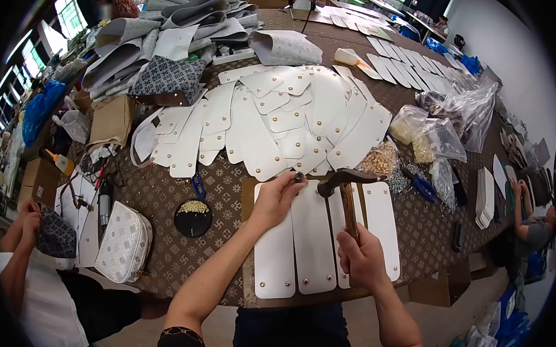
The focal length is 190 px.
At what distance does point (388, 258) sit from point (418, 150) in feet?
1.33

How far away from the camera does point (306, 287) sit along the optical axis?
0.36 m

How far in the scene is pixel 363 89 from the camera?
642mm

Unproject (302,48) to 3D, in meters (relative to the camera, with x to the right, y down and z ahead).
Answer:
(0.097, -0.498, 0.644)

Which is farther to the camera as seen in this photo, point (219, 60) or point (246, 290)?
point (219, 60)

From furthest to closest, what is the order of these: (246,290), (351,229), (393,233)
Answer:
1. (393,233)
2. (246,290)
3. (351,229)

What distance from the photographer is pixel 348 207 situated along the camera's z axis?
297 millimetres

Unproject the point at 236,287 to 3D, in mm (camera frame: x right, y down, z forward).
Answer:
(-93, 252, 367)

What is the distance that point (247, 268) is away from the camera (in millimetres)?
383

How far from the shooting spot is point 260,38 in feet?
2.42

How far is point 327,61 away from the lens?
2.537 ft

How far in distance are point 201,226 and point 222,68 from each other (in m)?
0.64

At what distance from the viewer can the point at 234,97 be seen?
537mm

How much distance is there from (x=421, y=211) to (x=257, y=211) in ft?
1.59

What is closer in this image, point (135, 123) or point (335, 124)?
point (335, 124)

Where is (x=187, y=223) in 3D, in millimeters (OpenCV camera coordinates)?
(-223, 121, 427)

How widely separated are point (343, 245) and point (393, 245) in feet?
0.75

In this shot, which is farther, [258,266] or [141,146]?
[141,146]

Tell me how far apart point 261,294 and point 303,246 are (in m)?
0.14

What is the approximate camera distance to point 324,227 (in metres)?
0.43

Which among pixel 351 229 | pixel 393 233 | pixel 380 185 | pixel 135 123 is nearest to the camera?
pixel 351 229

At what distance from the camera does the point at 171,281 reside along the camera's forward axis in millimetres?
359

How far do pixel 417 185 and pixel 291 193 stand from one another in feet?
1.39
